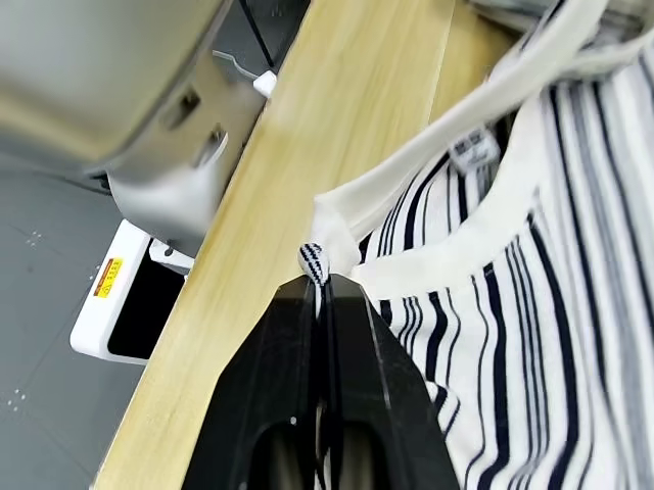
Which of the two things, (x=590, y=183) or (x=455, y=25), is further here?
(x=455, y=25)

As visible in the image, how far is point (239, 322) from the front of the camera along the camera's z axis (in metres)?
0.133

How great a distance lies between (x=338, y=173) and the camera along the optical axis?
153 mm

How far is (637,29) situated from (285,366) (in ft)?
0.672

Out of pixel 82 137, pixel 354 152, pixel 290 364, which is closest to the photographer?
pixel 290 364

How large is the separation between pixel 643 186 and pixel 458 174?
2.57 inches

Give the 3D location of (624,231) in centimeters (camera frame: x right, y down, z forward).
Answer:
(11.0, -1.2, 11.3)

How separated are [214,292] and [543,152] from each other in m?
0.157

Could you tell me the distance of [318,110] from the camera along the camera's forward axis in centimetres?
17.6

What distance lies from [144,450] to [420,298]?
12.3 centimetres

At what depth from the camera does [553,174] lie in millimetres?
129

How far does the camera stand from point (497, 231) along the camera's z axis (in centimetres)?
12.5

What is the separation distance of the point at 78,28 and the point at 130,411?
13.7 cm

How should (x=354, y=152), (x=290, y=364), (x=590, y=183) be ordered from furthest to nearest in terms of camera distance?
(x=354, y=152)
(x=590, y=183)
(x=290, y=364)

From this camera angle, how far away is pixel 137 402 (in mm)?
130

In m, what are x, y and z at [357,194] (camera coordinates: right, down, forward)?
(0.014, -0.031, 0.138)

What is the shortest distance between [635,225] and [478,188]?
5.5 cm

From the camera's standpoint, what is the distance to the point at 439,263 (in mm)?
123

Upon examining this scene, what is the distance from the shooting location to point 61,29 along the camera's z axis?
3.37 inches

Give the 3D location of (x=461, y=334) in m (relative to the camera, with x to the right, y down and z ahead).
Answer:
(0.049, 0.026, 0.113)

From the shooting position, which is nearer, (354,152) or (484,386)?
(484,386)

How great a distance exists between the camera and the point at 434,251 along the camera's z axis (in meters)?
0.124
